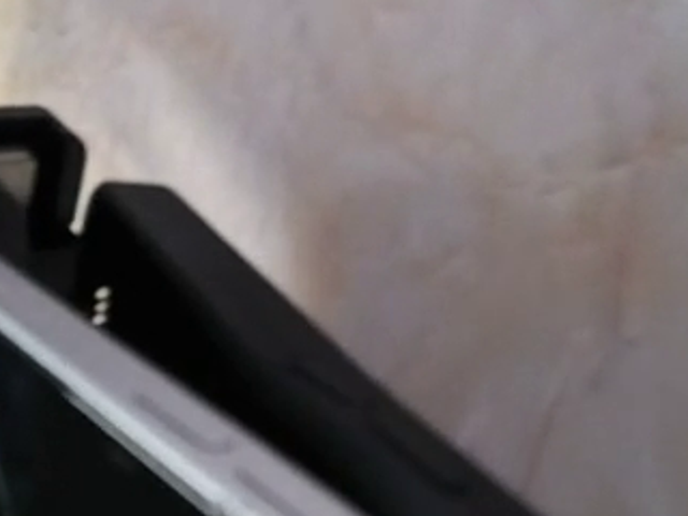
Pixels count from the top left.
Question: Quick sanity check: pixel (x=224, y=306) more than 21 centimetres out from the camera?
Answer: no

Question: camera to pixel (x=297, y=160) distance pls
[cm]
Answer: 23.6 centimetres

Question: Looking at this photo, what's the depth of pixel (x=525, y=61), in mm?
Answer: 185 millimetres

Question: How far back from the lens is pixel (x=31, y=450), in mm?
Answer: 98 millimetres

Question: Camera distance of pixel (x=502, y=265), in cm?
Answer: 18.1 centimetres

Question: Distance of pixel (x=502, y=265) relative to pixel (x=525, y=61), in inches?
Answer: 1.4 inches

